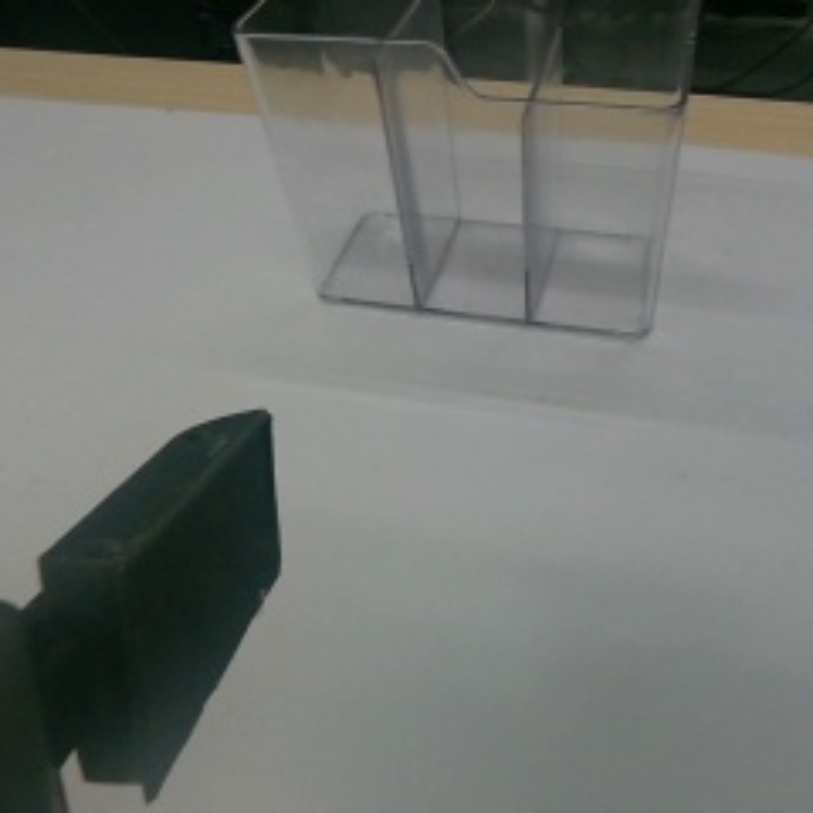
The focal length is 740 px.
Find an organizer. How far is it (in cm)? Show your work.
Location: (475, 137)
Endpoints: (279, 167), (675, 167)
Size in pixels = 675 - 279 = 396 px
Physical size: about 12.5 cm
Distance = focal length * physical size / size in pixels = 740 * 12.5 / 396 = 23.4 cm
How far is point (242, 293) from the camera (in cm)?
29.0
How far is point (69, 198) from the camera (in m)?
0.34
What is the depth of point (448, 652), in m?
0.19
